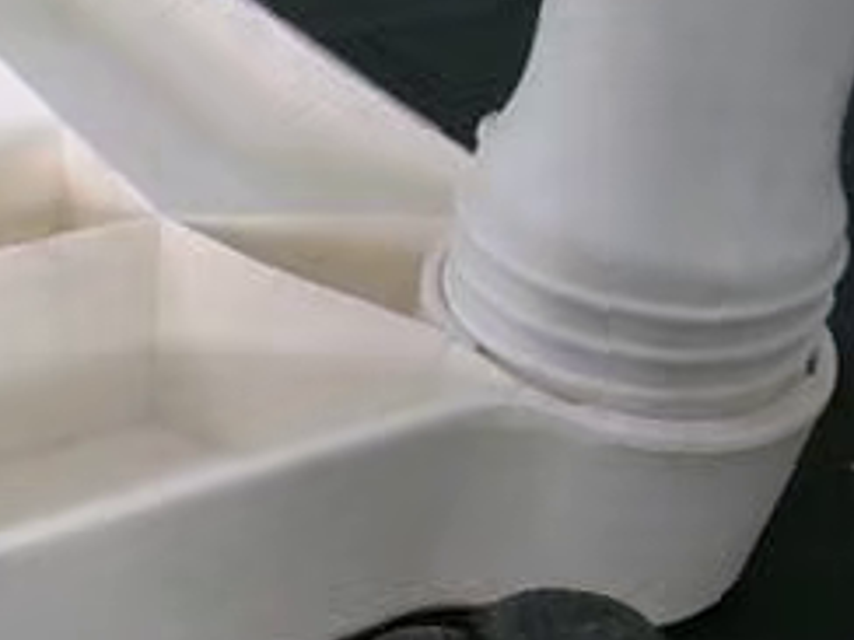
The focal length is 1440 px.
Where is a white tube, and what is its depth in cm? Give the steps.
Location: (645, 257)
Edges: (534, 58), (836, 134)
Apparent span = √((836 − 534)² + (134 − 58)²) = 311 px
Real span ≈ 3.6 cm
Depth = focal length × real span / apparent span = 1440 × 3.6 / 311 = 16.7 cm
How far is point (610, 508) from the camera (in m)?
0.18
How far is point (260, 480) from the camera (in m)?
0.16
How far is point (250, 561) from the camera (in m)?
0.16
